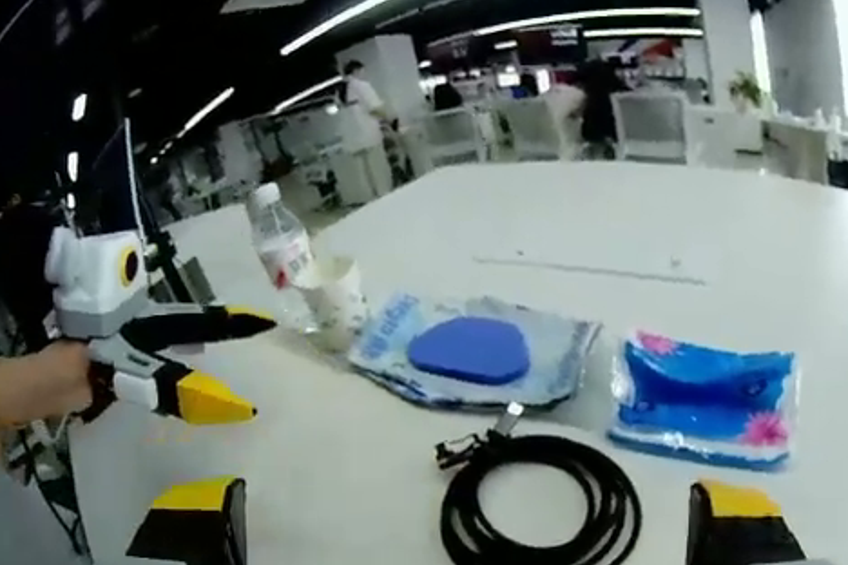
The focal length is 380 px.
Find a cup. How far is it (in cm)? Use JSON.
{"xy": [327, 301], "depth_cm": 34.5}
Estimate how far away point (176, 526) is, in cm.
6.5
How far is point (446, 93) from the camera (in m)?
2.848
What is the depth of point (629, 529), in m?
0.175
